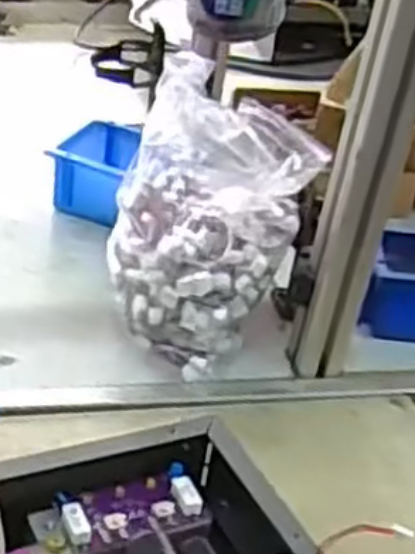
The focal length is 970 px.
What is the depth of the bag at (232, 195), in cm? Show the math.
Edges: (259, 103), (149, 347)
Actual size: about 23.3 cm
Size in the image = sqrt((259 - 149)^2 + (347 - 103)^2) = 268 px
Depth = focal length * actual size / size in the image = 970 * 23.3 / 268 = 84.3 cm
